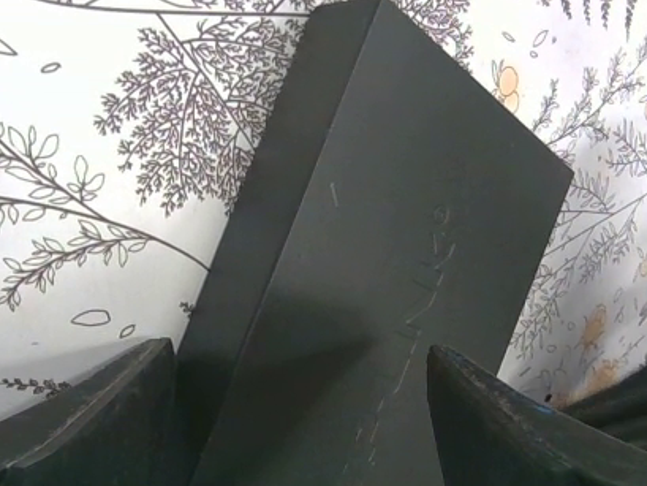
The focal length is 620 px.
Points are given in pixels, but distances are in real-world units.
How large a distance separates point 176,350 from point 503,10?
0.488 feet

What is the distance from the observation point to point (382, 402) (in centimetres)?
16.4

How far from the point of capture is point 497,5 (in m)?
0.204

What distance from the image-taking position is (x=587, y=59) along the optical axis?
0.792 ft

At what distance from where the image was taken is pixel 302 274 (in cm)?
14.0

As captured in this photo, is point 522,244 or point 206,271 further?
point 522,244

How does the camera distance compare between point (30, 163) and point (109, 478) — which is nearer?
point (109, 478)

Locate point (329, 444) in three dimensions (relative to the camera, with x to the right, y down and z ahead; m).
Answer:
(0.002, 0.051, 0.154)

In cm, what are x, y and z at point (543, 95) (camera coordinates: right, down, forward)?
(7.9, -5.2, 22.8)

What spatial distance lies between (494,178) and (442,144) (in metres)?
0.025

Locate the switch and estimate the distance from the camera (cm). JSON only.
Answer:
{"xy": [364, 249], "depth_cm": 15.0}

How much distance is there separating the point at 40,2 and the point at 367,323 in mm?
100

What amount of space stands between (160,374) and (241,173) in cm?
5.3

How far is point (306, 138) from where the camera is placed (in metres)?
0.141

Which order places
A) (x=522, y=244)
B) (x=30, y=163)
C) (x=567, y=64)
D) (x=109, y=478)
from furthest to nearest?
1. (x=567, y=64)
2. (x=522, y=244)
3. (x=30, y=163)
4. (x=109, y=478)

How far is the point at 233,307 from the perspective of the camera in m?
0.140

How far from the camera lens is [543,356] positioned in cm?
26.4

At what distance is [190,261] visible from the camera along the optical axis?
150 millimetres
